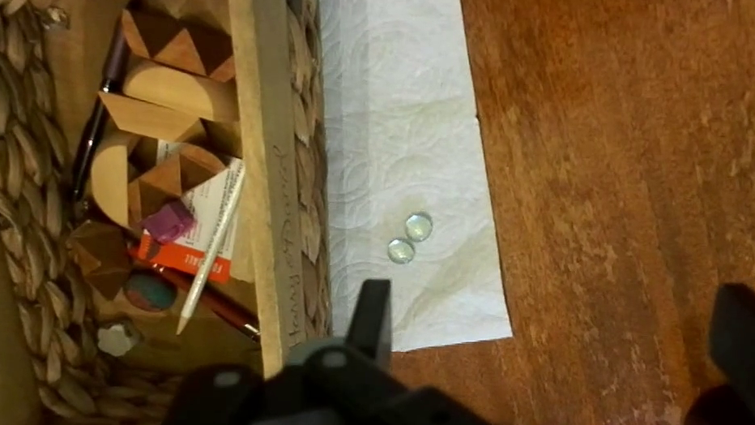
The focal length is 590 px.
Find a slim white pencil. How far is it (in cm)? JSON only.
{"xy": [226, 216], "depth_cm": 39.7}
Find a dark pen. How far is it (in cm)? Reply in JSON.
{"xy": [114, 71], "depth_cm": 36.5}
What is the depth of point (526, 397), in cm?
44.6
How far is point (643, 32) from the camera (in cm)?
35.2
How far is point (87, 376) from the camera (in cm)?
42.6
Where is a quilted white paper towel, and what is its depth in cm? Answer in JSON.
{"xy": [406, 152], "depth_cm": 39.0}
